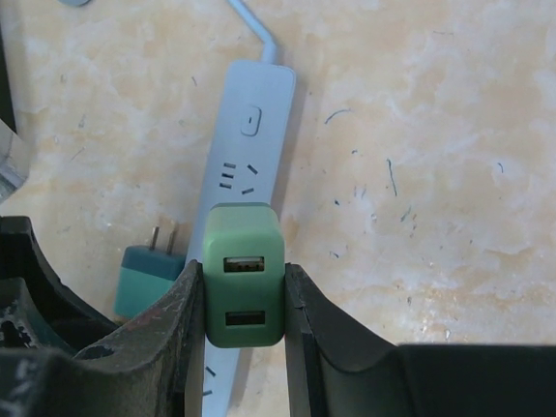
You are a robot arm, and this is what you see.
Which is nearer in depth, the surface at 63,304 or the surface at 345,253? Reply in plain English.
That would be the surface at 63,304.
What distance is the surface at 531,385 from the camera at? Reply in plain English.
3.3 centimeters.
Checking: how far is the surface at 464,65 from my camera right now? Reply in plain English.
It's roughly 27.2 centimeters from the lens.
nearer the camera? the surface at 2,7 or the surface at 517,264
Reply in plain English.
The surface at 517,264, I think.
What's the range from the camera to the surface at 266,59? Reply in plain English.
About 27.3 centimeters from the camera.
